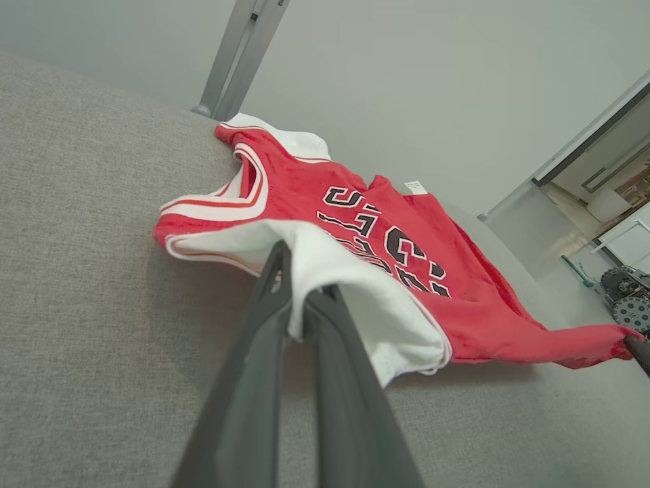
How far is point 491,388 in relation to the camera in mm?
321

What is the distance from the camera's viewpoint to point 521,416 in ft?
1.06

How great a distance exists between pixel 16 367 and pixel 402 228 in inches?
14.39

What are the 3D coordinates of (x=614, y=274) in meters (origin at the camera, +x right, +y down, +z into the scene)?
(2.094, 0.217, 2.579)

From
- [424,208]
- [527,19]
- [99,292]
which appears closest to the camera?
[99,292]

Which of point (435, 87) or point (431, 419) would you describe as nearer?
point (431, 419)

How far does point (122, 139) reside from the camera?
253 mm

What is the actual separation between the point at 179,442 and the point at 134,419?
24mm

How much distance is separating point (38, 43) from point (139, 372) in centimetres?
62.3

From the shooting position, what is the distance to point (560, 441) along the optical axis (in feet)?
1.12

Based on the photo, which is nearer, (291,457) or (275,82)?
(291,457)

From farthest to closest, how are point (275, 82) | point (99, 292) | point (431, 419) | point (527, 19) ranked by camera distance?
point (527, 19), point (275, 82), point (431, 419), point (99, 292)

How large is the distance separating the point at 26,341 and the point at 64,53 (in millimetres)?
590

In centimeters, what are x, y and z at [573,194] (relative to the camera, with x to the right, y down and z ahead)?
(297.8, -59.4, 423.2)

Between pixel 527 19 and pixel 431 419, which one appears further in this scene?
pixel 527 19

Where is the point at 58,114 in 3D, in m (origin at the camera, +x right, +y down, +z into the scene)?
(-0.211, -0.103, 0.232)

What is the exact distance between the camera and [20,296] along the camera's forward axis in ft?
0.47

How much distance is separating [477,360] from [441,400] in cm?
4.4

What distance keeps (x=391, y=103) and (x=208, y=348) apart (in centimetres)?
72.8

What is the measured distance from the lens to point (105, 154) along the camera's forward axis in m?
0.23

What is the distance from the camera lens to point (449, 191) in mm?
1072

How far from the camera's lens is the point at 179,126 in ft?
1.05

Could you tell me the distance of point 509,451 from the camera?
0.942 ft
